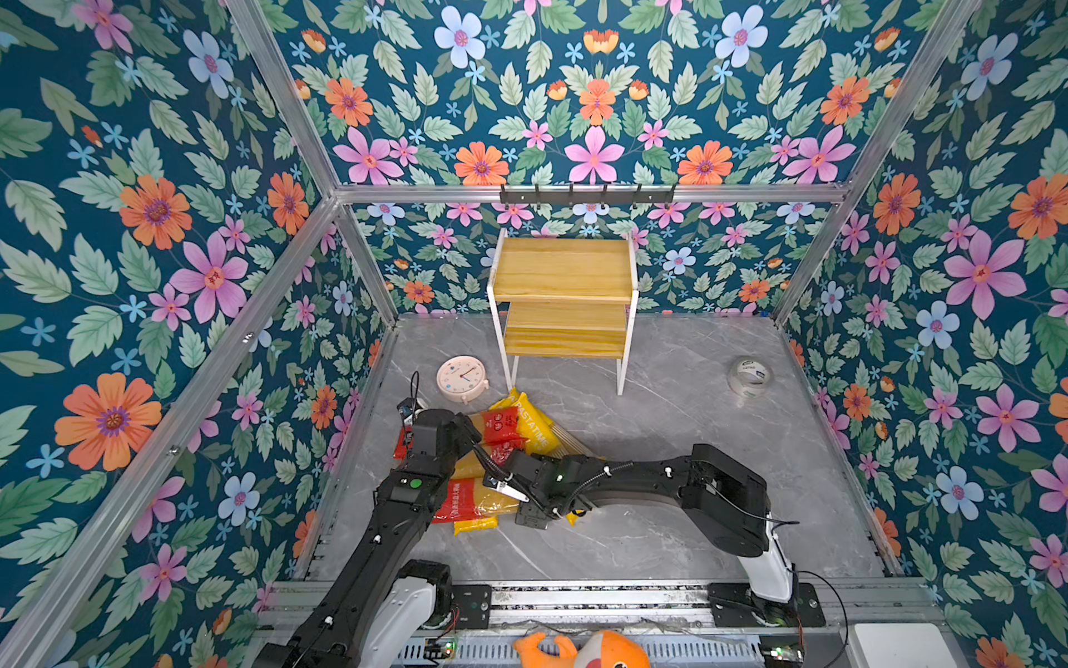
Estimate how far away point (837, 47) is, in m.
0.738
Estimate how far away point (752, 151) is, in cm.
88.6
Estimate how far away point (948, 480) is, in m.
0.737
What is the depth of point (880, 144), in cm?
84.3
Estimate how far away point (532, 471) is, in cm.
67.9
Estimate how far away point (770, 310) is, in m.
1.253
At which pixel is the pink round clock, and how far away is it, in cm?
(463, 378), 105.7 cm
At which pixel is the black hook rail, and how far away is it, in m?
(537, 196), 0.941 m
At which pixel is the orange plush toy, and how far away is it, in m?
(601, 649), 0.644 m
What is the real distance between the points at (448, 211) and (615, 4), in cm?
54.4
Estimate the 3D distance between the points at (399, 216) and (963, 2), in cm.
114.6
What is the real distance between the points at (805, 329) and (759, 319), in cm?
13.3
